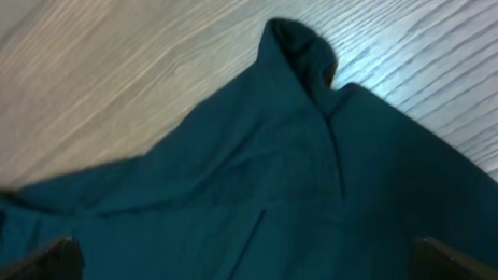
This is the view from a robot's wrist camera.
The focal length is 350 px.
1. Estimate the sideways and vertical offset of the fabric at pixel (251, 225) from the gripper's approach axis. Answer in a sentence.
Move the gripper 0.005 m to the right and 0.135 m down.
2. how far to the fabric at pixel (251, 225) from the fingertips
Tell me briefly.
Distance from the fingertips to the fabric: 0.218 m.
